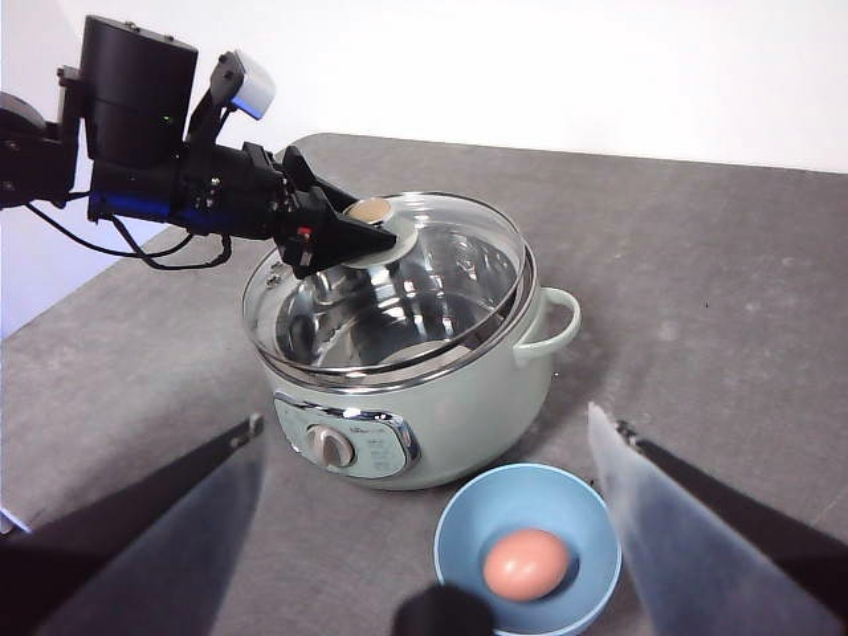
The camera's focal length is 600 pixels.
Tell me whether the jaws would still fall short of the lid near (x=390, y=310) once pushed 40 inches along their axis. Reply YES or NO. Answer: NO
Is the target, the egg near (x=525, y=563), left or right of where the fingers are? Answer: right
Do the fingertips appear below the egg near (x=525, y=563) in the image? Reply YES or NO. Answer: NO
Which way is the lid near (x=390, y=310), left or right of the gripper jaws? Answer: left
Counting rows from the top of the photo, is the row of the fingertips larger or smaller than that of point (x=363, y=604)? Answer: smaller
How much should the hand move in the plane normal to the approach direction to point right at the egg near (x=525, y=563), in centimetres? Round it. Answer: right by 6 centimetres, down by 22 centimetres
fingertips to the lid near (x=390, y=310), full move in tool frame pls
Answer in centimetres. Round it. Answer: left by 4 centimetres, down by 13 centimetres, forward by 41 centimetres
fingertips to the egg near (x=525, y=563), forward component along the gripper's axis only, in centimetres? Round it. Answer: approx. 19 centimetres
